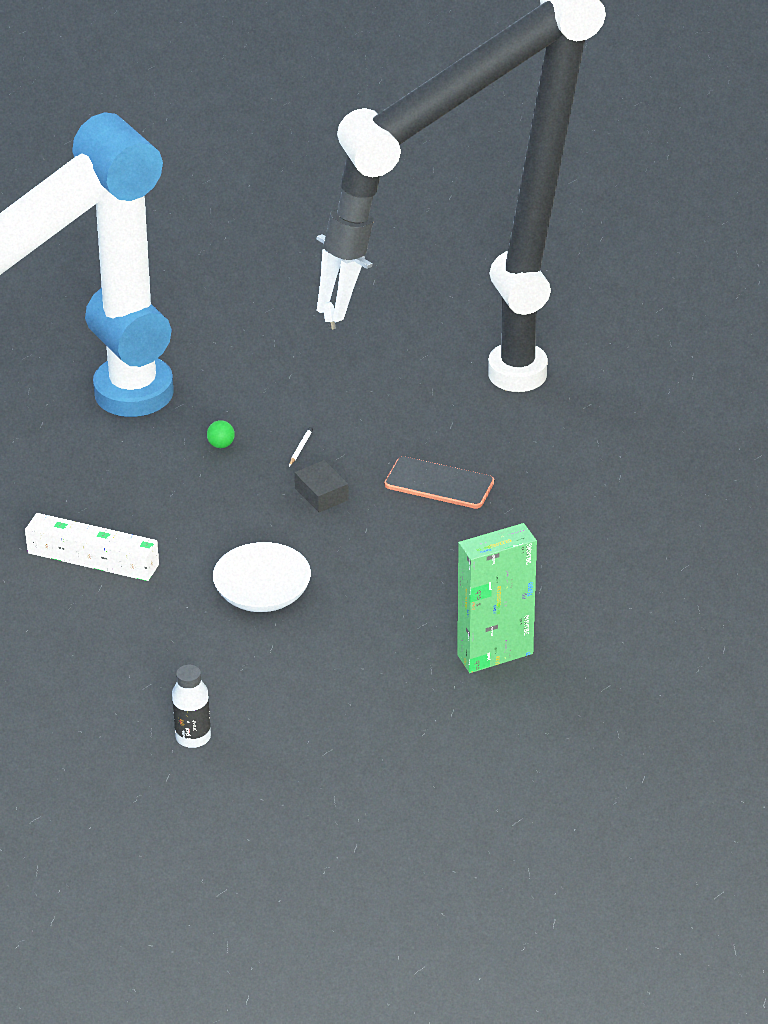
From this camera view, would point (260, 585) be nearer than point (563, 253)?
Yes

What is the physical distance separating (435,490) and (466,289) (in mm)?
499

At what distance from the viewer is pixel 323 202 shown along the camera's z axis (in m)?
4.448

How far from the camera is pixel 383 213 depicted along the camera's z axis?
4.422 meters

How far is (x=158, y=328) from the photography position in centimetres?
395.5

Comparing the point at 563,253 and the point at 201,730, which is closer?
the point at 201,730

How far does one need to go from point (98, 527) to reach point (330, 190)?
0.942 m

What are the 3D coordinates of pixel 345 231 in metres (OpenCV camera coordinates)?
(-0.053, -0.385, 3.792)

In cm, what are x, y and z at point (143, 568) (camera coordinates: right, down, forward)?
(-32.5, 7.6, 373.3)

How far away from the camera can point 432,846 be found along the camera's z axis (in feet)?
11.046

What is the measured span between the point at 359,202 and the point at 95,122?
379mm

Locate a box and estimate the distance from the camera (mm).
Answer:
[92,546], 3741 mm

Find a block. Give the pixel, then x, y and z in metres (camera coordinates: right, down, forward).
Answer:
[321, 486], at (-0.087, -0.036, 3.851)

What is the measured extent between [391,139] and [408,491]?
1.638 feet

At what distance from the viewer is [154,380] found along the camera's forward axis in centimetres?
403.3

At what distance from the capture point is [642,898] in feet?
10.822

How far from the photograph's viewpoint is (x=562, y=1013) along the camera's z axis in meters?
3.166

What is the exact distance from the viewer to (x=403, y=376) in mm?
4092

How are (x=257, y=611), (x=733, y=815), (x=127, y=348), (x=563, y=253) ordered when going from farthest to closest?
1. (x=563, y=253)
2. (x=127, y=348)
3. (x=257, y=611)
4. (x=733, y=815)
